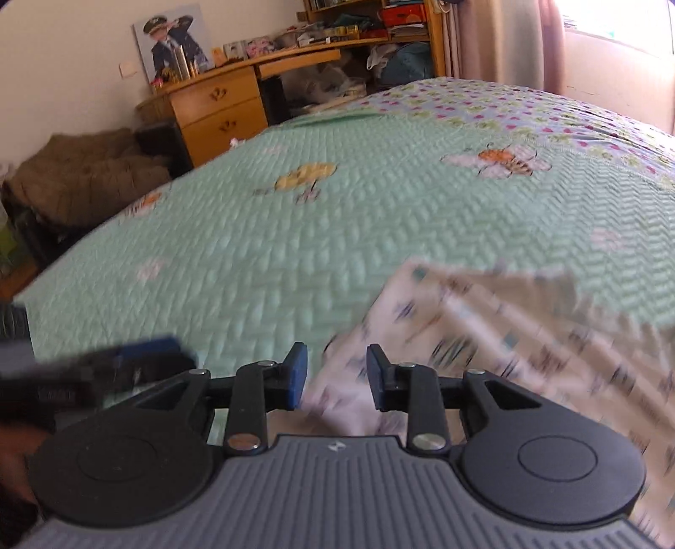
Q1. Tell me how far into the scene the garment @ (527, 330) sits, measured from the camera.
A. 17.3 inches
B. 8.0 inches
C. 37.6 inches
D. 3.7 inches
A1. B. 8.0 inches

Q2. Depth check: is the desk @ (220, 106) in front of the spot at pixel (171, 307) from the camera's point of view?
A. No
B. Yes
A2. A. No

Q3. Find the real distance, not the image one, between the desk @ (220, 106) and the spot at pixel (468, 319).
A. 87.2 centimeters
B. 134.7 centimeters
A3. B. 134.7 centimeters

